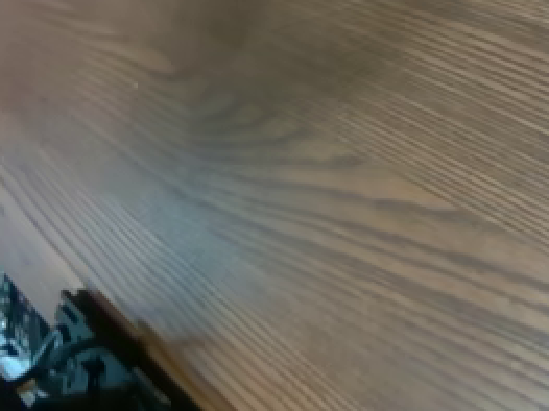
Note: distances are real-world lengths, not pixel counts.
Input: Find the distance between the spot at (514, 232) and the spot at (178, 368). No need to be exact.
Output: 0.28 metres
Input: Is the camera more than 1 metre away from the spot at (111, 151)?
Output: no
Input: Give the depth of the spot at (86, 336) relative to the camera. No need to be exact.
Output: 0.53 metres
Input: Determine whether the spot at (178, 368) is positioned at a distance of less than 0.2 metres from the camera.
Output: no
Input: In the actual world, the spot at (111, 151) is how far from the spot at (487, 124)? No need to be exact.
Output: 0.34 metres
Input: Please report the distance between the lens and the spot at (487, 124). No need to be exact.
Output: 0.31 metres
